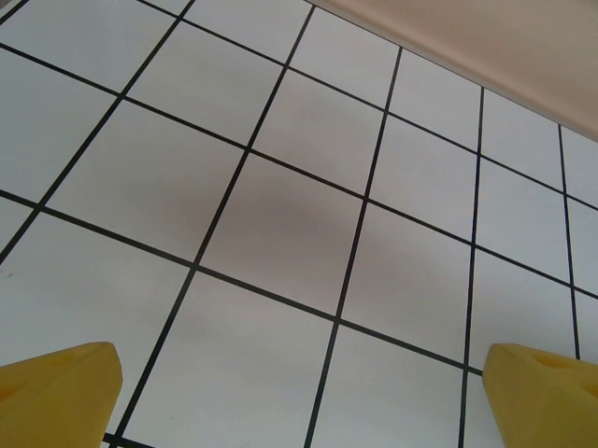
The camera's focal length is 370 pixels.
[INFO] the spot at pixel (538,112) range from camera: 41 cm.
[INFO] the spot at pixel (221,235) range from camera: 25 cm.
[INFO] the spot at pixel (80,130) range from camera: 25 cm.
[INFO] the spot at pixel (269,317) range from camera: 24 cm.
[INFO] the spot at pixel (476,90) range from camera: 39 cm.
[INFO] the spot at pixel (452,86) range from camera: 38 cm.
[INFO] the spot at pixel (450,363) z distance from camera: 26 cm.
